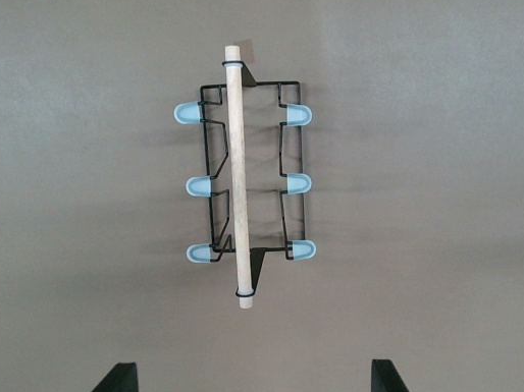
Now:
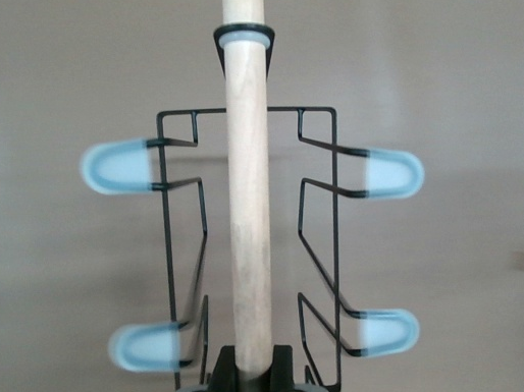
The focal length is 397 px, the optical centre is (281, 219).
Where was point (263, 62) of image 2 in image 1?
moved
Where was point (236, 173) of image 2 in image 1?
moved
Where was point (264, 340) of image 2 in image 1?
moved
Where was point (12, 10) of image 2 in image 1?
out of view
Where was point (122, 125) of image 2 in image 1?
[413, 32]
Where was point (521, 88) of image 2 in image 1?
out of view
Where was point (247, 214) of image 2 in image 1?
moved
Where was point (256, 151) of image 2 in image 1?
moved
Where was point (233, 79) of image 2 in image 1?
moved
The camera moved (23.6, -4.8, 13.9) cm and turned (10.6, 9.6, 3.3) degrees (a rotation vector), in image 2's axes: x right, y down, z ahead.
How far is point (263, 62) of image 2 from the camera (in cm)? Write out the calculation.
Match in image 1: it moved, so can't triangulate
Estimated depth ≈ 13.1 cm
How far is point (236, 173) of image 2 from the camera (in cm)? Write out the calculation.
Match in image 1: it moved, so can't triangulate
Estimated depth ≈ 13.4 cm
